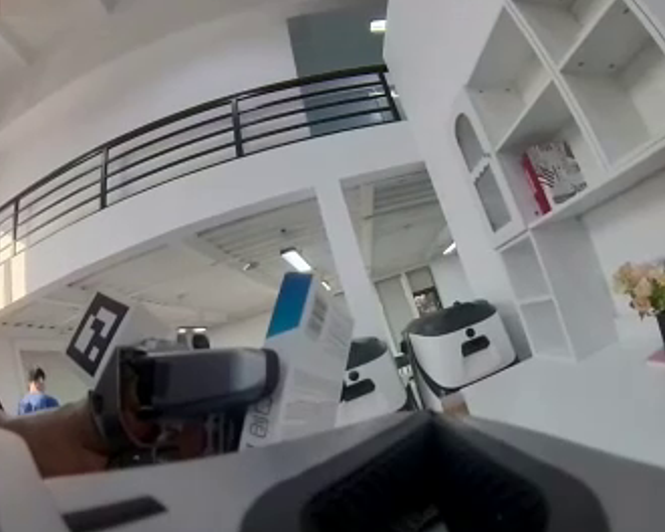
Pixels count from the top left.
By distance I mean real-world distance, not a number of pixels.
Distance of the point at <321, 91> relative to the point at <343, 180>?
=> 1.14 m
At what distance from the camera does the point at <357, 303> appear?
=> 2.32 m
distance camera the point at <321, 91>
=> 2.94 m
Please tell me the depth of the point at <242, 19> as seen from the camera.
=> 3.24 m
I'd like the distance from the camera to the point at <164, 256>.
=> 3.45 m
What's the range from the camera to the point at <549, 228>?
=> 0.86 m
